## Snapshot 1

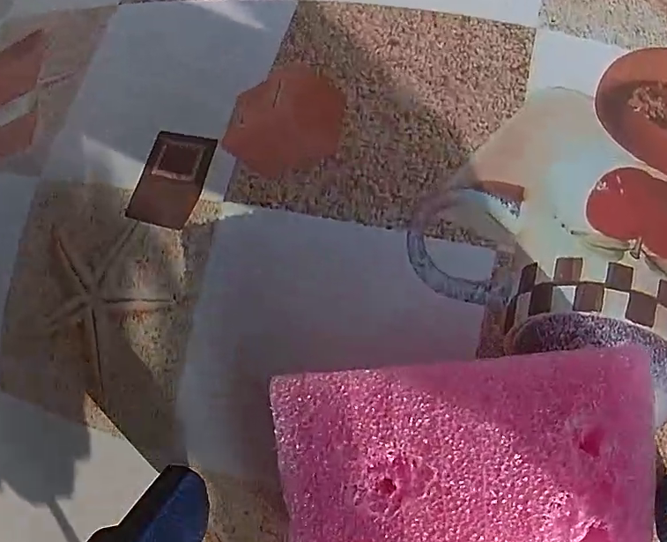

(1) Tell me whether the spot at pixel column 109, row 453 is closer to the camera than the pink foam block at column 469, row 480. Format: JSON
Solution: {"value": false}
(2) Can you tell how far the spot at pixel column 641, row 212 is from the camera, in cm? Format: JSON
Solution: {"value_cm": 10.9}
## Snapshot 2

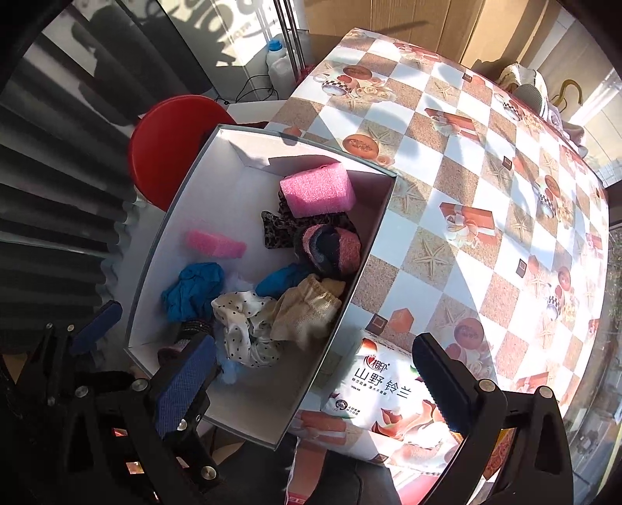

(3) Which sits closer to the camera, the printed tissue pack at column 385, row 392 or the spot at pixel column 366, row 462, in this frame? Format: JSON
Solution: {"value": "printed tissue pack at column 385, row 392"}
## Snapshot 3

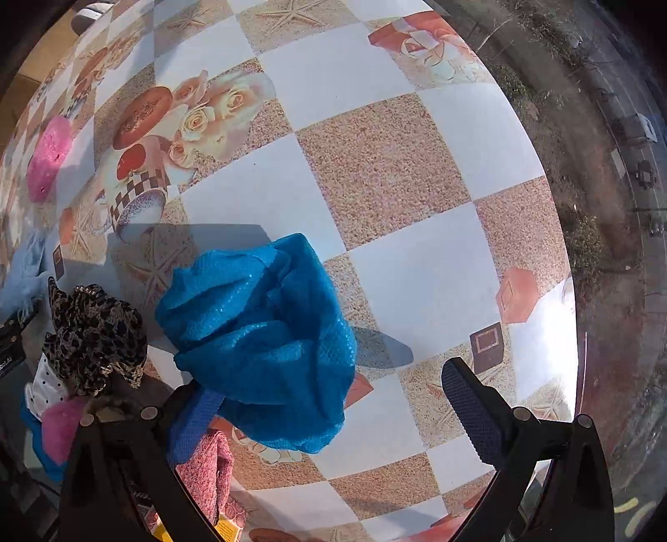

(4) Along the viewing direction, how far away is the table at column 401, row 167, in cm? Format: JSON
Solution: {"value_cm": 9.8}
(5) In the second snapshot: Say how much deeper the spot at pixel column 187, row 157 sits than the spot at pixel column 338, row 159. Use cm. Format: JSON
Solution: {"value_cm": 30.4}
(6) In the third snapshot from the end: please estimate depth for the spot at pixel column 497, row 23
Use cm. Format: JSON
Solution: {"value_cm": 12.6}
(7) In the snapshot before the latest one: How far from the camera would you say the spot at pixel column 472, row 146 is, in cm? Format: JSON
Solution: {"value_cm": 28.7}
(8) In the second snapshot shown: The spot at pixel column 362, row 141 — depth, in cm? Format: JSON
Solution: {"value_cm": 30.6}
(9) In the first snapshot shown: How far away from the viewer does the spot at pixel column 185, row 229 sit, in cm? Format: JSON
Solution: {"value_cm": 13.2}
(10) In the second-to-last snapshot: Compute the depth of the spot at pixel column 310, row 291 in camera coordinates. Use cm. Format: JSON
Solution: {"value_cm": 20.7}
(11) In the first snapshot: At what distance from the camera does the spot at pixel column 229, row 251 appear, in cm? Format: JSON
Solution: {"value_cm": 12.8}
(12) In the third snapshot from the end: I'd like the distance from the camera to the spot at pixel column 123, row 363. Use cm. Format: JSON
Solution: {"value_cm": 13.0}
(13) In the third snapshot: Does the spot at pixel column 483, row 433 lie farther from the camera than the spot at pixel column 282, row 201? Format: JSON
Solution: {"value": false}
